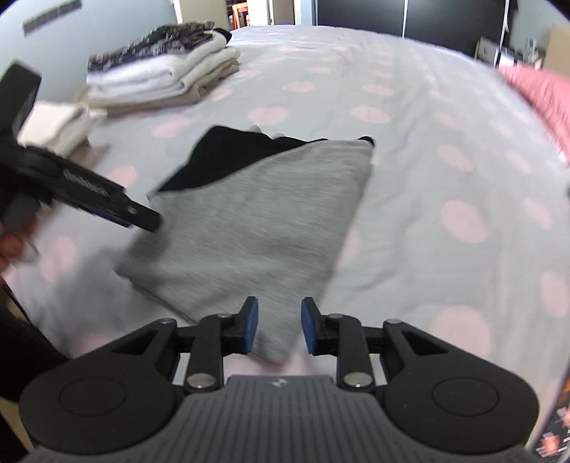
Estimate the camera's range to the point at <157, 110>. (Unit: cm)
51.7cm

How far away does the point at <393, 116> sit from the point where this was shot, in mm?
440mm

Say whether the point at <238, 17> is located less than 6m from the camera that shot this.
yes

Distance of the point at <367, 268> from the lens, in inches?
9.9in

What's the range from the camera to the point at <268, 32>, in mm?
1074mm

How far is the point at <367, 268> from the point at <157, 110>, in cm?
56.2cm

